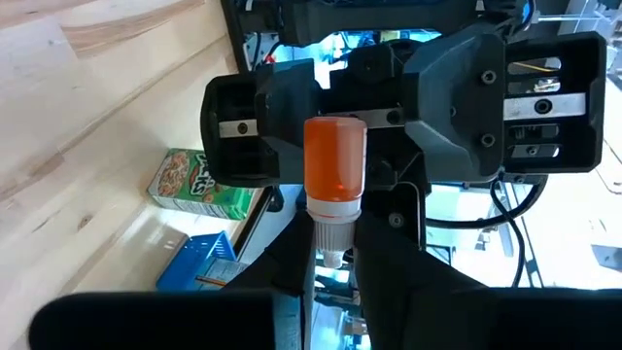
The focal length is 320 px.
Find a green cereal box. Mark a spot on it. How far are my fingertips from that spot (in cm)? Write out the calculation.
Where the fingertips would meet: at (340, 227), depth: about 10.9 cm
Green cereal box: at (199, 180), depth: about 38.7 cm
Ahead = object depth - fingertip depth = 38.7 - 10.9 = 27.8 cm
Right of the fingertips: about -14.5 cm
Down from the fingertips: about -1.0 cm
Distance = sqrt(ahead^2 + right^2 + down^2) = sqrt(27.8^2 + (-14.5)^2 + (-1.0)^2) = 31.4 cm
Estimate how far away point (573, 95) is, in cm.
13.1
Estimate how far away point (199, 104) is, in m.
0.48
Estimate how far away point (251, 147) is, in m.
0.18
